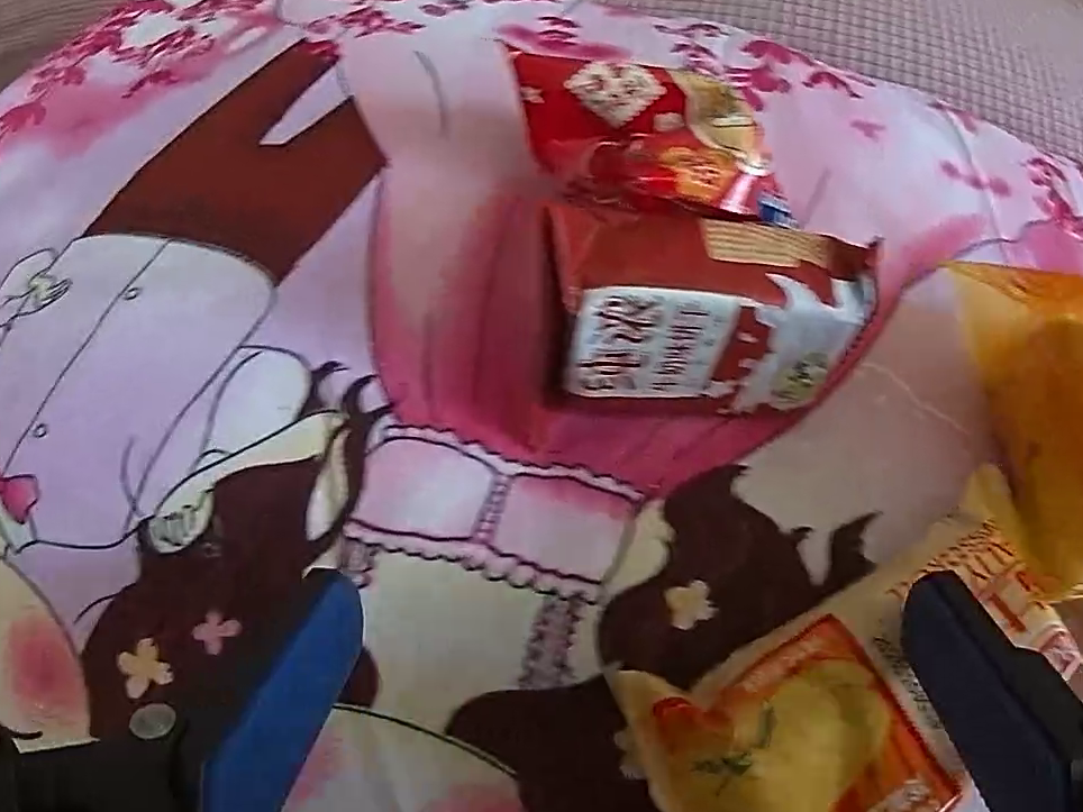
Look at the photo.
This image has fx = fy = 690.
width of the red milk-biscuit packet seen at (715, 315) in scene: 4.3 centimeters
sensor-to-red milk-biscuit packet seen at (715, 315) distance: 13.4 centimeters
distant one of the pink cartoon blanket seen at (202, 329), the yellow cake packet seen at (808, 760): the pink cartoon blanket
